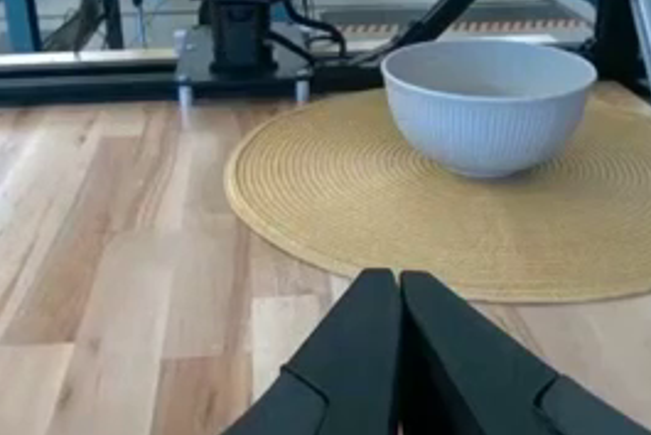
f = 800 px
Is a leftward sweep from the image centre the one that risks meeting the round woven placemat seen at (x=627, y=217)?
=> no
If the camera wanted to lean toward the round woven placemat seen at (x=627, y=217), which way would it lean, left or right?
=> right
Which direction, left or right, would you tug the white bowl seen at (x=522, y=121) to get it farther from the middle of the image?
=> right
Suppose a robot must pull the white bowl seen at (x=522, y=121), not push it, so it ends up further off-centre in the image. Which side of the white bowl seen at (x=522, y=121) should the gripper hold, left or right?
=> right
